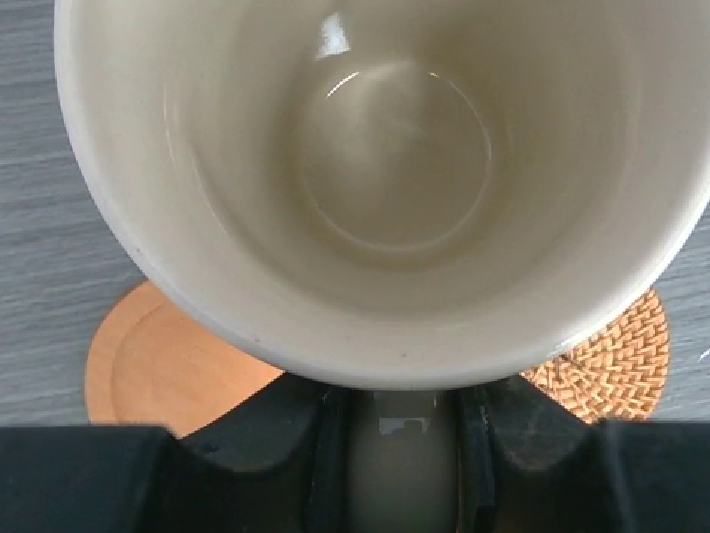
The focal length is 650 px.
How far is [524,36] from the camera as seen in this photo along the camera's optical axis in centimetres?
12.7

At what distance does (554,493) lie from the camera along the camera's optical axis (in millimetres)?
46

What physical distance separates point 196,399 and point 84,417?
0.140ft

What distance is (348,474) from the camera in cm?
10.5

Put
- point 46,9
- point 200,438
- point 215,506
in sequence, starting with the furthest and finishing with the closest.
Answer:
1. point 46,9
2. point 200,438
3. point 215,506

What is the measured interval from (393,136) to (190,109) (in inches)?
2.80

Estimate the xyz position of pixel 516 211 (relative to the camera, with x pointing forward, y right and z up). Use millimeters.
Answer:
(140, 36, 12)

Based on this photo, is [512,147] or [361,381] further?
[512,147]

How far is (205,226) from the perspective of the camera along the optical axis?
10.2 centimetres

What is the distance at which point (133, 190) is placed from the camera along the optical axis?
3.47 inches

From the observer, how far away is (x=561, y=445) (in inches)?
2.87

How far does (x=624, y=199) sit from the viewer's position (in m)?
0.10

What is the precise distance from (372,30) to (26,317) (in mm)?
174

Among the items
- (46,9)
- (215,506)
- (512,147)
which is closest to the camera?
(215,506)

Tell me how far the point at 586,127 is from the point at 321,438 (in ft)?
0.23

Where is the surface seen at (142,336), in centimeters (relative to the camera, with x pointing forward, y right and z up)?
(24.6, -7.7, -2.6)

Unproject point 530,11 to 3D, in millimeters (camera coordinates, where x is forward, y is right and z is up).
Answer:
(121, 34, 50)

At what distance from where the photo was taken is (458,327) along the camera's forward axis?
0.09m

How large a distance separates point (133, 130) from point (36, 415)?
0.642 ft

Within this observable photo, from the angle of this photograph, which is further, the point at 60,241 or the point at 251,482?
the point at 60,241

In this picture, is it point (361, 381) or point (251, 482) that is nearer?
point (251, 482)

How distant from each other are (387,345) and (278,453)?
23mm

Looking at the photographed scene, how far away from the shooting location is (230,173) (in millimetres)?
122
